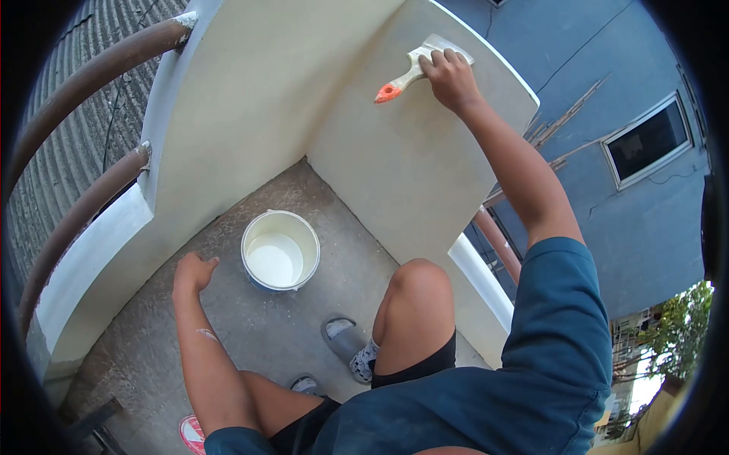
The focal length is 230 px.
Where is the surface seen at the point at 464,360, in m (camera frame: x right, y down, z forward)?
(0.449, 0.597, 0.862)

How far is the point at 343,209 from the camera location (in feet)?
2.758

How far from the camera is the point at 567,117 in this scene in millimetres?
1395

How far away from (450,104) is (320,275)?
591 millimetres

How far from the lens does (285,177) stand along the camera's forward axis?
76.7 cm

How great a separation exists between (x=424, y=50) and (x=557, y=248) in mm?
398

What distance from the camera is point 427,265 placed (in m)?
0.414

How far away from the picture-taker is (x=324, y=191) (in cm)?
82.4

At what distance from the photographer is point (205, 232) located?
1.887ft

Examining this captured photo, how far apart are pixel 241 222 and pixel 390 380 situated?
591 millimetres

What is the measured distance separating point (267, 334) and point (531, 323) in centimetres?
63.7

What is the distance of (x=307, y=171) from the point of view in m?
0.819

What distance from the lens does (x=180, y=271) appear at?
29.6cm

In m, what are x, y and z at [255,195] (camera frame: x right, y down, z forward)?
(-0.353, -0.106, 0.695)

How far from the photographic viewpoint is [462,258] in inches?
27.15

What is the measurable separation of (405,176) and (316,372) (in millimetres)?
619

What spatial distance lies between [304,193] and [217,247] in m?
0.348

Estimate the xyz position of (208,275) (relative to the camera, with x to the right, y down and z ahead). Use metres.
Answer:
(-0.271, 0.082, 0.333)
